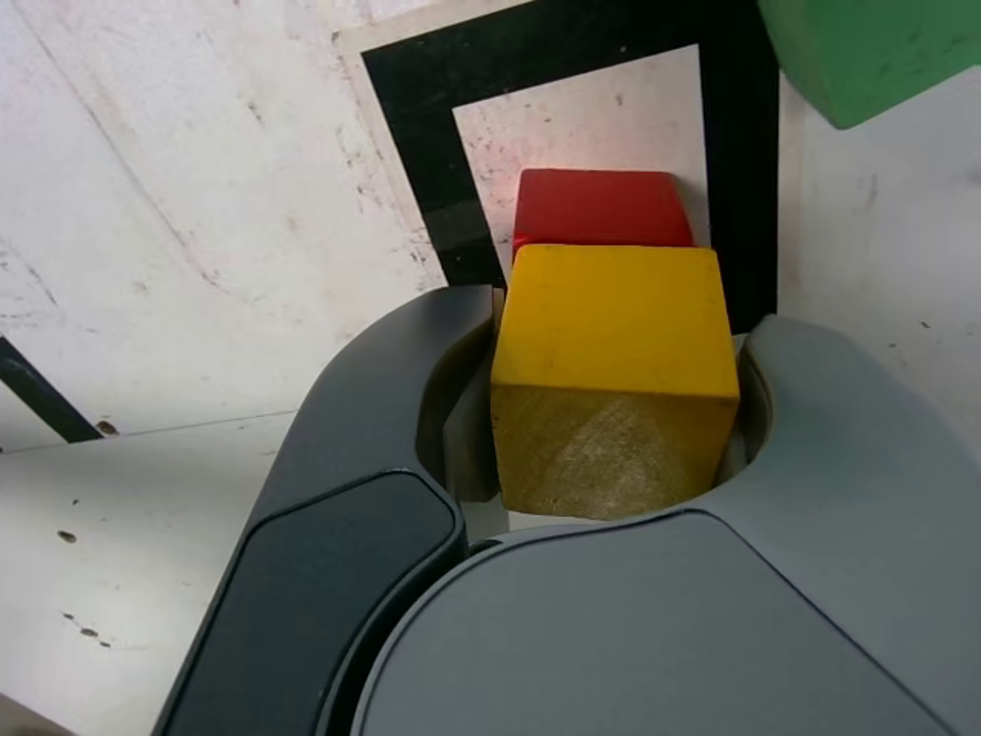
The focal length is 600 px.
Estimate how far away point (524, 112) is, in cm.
15.1
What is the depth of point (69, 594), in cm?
35.2
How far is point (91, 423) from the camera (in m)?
0.248
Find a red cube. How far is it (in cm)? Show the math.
Pixel: (598, 209)
Edges: (515, 211), (682, 204)
Apparent size = sqrt((682 - 515)^2 + (211 - 204)^2) = 167 px
Actual size ≈ 4.0 cm
Distance from the camera = focal length * actual size / apparent size = 600 * 4.0 / 167 = 14.4 cm
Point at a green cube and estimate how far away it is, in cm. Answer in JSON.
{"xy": [874, 54], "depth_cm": 10.4}
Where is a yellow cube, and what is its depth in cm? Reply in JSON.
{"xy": [613, 328], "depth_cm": 10.2}
